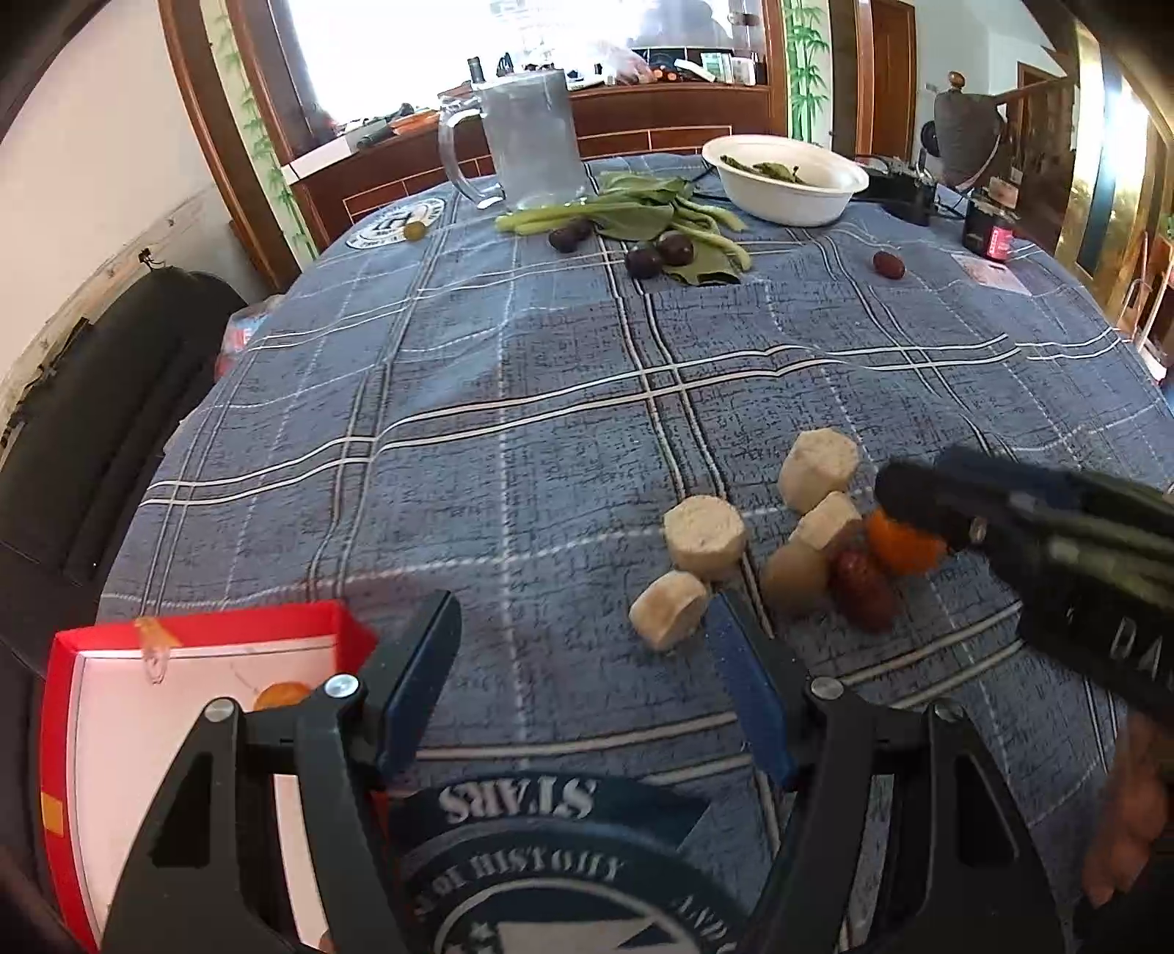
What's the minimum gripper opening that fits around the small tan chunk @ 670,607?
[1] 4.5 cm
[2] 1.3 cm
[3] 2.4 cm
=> [3] 2.4 cm
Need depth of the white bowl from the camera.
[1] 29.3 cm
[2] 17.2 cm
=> [1] 29.3 cm
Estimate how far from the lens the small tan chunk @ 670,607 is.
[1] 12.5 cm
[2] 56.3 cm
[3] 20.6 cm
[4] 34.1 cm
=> [1] 12.5 cm
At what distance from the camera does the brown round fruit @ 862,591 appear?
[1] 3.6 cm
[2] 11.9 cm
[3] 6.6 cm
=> [2] 11.9 cm
